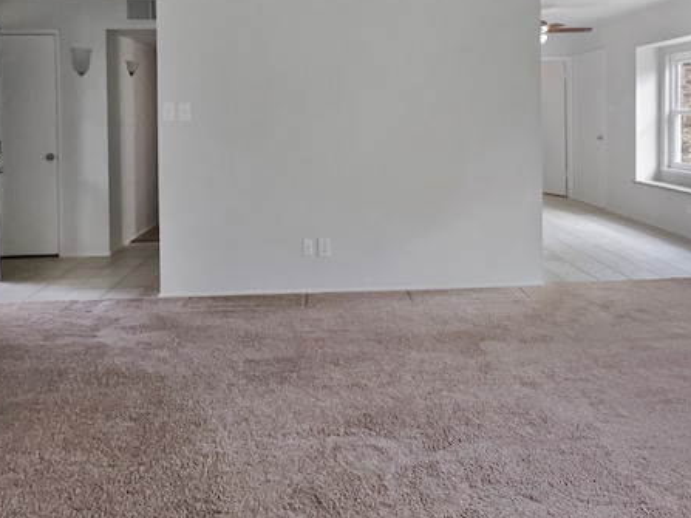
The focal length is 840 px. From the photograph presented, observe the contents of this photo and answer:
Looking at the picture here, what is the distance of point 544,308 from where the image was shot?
5.26m

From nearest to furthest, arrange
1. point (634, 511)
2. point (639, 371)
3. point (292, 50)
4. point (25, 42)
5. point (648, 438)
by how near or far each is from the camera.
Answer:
point (634, 511) < point (648, 438) < point (639, 371) < point (292, 50) < point (25, 42)

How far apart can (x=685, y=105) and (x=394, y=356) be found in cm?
622

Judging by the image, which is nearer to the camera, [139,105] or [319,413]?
[319,413]

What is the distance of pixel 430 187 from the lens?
5.86 m

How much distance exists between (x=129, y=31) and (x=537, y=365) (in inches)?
209

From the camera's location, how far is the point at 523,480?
2731 millimetres

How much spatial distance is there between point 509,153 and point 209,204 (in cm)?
211

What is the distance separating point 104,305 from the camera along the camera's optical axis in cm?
559

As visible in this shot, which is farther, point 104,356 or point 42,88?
point 42,88

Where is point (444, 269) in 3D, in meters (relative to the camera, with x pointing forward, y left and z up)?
(5.91, -0.70, -0.08)

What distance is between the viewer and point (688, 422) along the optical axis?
3231 millimetres

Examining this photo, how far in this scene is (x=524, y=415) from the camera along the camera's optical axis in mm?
3357

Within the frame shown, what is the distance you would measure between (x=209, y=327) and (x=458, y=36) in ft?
8.58

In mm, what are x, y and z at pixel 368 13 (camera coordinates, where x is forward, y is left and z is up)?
(5670, -157, 1667)

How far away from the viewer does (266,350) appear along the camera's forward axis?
4409 millimetres

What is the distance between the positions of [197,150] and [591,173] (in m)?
7.19

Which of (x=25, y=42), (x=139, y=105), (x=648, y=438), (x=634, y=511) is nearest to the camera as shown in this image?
(x=634, y=511)

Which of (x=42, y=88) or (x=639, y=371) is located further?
(x=42, y=88)

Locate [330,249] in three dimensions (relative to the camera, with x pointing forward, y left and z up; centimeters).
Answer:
(586, 11, 7)

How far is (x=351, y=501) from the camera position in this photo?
259 centimetres

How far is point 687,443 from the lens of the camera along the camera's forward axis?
3.02m

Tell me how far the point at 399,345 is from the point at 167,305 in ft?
5.99
